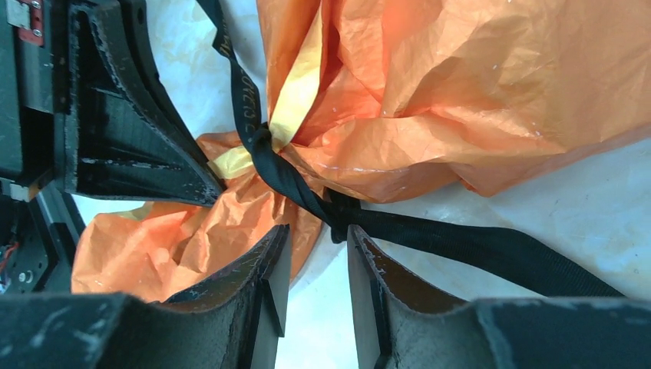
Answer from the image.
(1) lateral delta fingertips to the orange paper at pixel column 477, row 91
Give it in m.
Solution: Right: 0.045 metres.
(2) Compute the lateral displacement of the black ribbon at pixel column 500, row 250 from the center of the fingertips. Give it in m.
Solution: Right: 0.081 metres.
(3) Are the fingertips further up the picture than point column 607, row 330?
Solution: Yes.
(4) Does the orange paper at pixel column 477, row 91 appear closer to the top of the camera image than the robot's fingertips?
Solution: Yes.
